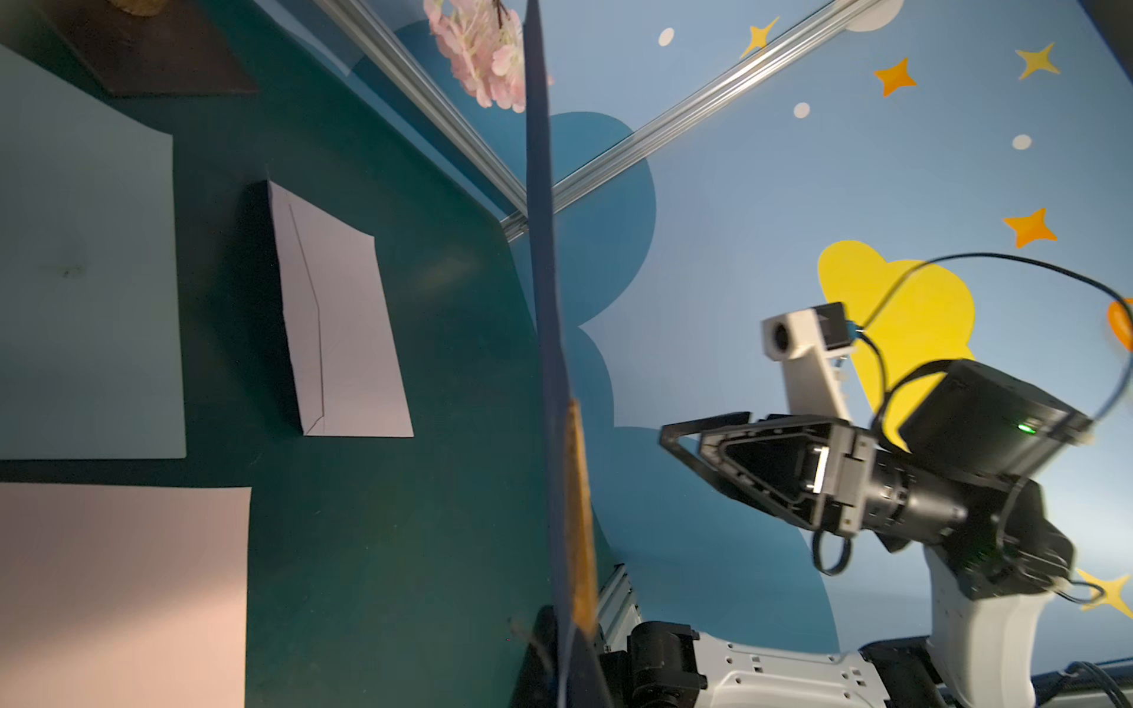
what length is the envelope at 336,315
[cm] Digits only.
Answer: 20.7
